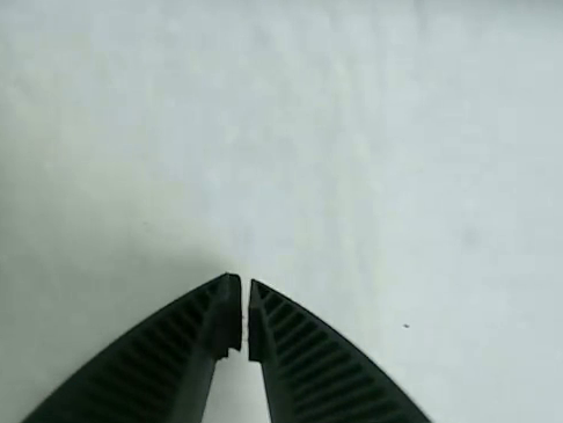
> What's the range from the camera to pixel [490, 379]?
The camera is 14.1cm from pixel [490, 379].
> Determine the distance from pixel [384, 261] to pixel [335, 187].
They're about 2.3cm apart.
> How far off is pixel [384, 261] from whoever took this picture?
The depth is 13.8cm.
